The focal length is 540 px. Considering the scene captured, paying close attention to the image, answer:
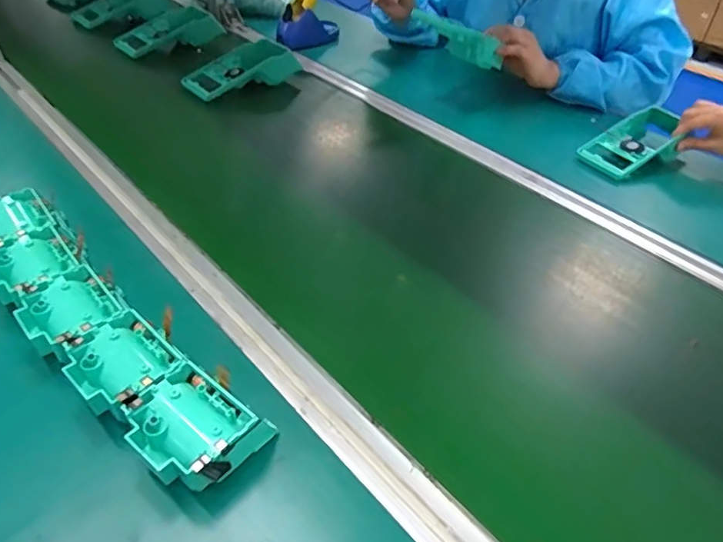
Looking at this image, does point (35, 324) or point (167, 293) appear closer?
point (35, 324)

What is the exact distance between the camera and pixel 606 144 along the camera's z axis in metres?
0.768

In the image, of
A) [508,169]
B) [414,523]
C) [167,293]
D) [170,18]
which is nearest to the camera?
[414,523]

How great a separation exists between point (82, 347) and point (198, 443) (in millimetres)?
128

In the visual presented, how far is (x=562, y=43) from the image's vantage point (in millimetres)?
972

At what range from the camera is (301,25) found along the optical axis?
1022 mm

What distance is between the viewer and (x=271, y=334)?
0.478 m

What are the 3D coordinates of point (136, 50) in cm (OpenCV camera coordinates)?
(-39.6, -38.9, 96.6)

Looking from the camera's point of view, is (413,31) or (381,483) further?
(413,31)

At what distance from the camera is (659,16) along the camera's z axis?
89.9 centimetres

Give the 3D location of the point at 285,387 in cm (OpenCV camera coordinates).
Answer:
(-5.9, 9.2, 42.9)

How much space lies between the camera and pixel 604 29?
0.915 meters

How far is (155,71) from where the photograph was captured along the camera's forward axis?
1.058m

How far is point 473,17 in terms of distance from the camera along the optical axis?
1064mm

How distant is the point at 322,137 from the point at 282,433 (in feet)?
3.026

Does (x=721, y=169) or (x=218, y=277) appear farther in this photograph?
(x=721, y=169)

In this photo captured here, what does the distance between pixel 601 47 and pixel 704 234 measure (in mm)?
381

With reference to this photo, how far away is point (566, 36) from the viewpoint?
3.160 feet

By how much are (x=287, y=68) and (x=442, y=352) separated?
21.60 inches

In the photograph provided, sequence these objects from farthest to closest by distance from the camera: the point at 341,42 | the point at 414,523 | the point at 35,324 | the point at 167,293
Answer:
the point at 341,42, the point at 167,293, the point at 35,324, the point at 414,523

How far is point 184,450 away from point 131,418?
42 millimetres

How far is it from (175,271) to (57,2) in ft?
3.186

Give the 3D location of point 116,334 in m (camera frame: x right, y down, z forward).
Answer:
(-0.185, 0.048, 0.416)
